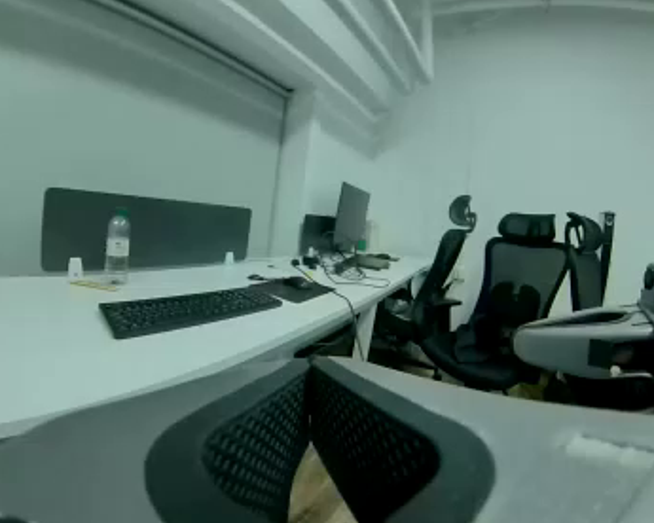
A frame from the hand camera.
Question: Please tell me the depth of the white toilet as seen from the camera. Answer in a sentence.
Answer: I can't answer that: there isn't a white toilet in the photo.

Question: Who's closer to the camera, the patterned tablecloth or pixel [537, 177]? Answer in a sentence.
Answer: This image doesn't seem to have a patterned tablecloth in it.

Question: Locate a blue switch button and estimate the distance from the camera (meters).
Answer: I don't see a blue switch button.

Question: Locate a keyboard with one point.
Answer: [190, 311]

